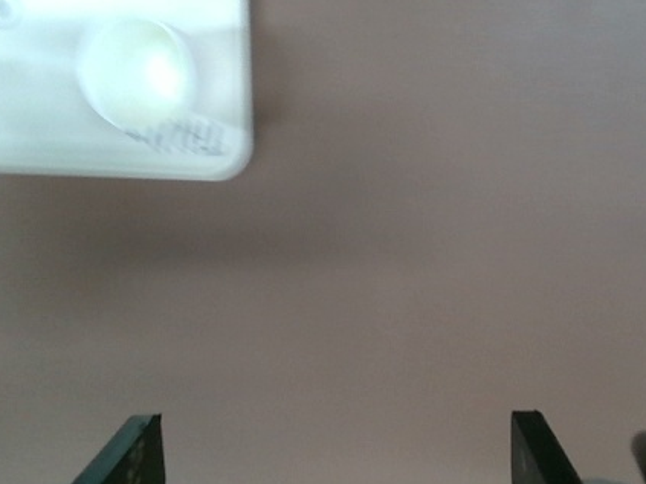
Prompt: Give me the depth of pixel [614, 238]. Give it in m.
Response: Looks like 0.449 meters.

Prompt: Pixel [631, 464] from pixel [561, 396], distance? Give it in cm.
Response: Somewhere around 9.2 centimeters.

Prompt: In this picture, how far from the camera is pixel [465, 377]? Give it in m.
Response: Looks like 0.507 meters.

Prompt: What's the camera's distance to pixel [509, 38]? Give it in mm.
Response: 419 millimeters.

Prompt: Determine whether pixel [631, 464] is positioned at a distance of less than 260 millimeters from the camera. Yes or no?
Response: no

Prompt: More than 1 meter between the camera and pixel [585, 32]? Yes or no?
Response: no

